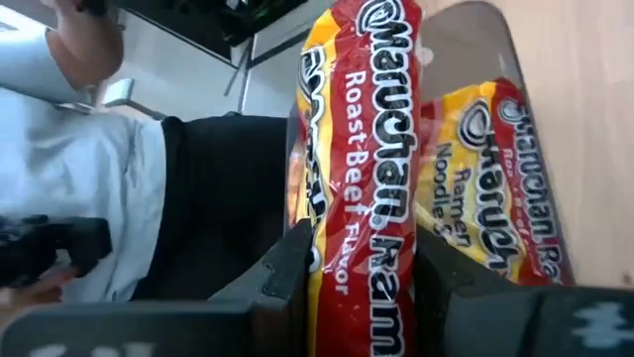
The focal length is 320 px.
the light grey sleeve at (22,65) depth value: 0.453 metres.
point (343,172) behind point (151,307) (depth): 0.039 metres.
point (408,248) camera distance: 0.072 metres.
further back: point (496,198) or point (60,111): Point (60,111).
